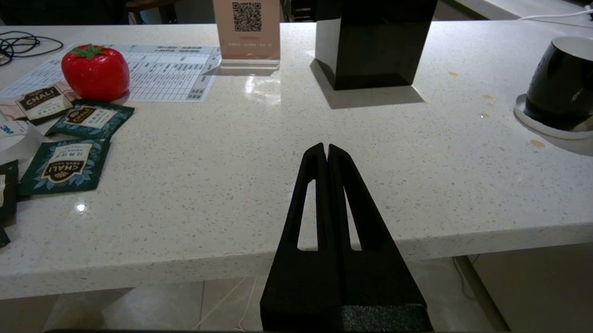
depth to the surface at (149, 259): 0.259 m.
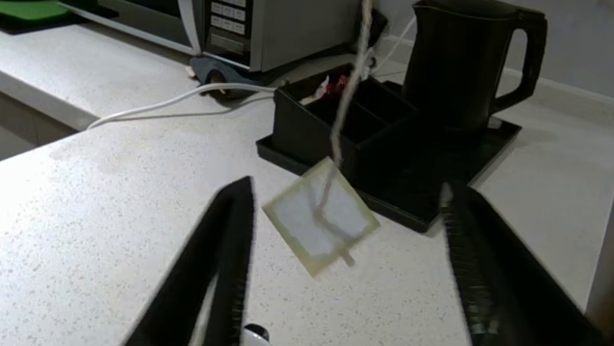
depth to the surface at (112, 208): 0.513 m.
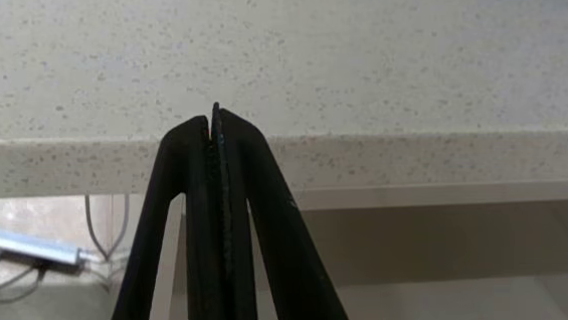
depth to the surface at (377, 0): 0.431 m.
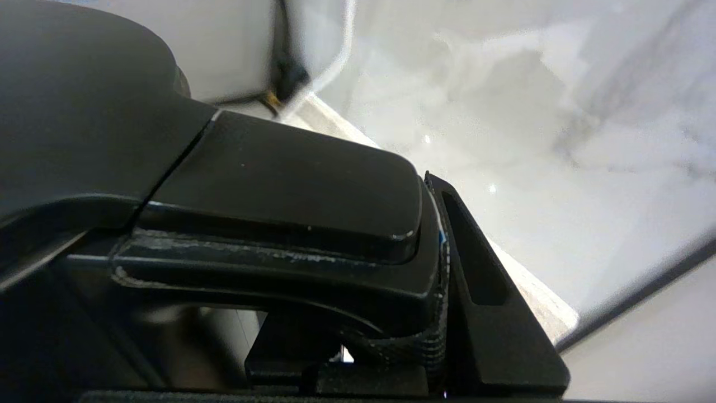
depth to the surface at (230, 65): 0.549 m.
